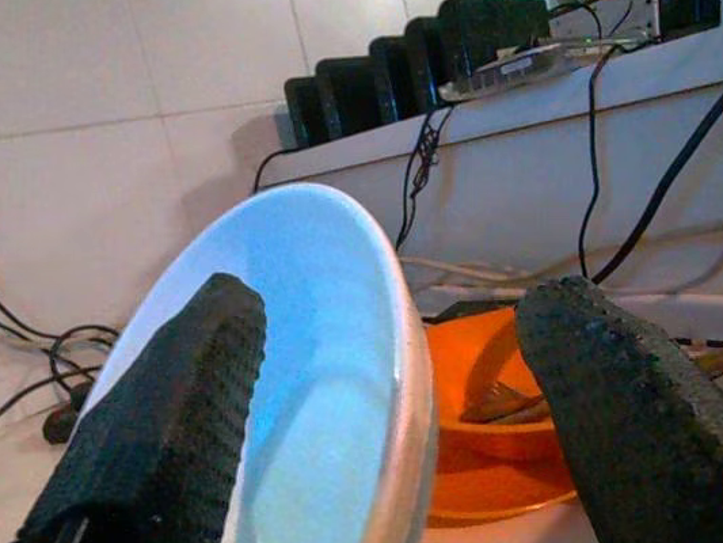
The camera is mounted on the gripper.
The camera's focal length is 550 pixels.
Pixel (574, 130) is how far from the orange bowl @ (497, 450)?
approx 275mm
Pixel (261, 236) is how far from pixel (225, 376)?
approx 132mm
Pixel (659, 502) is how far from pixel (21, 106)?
approx 774mm
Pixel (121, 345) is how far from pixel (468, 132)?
approx 399mm
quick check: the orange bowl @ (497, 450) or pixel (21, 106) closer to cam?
Going with the orange bowl @ (497, 450).
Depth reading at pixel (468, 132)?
527mm.
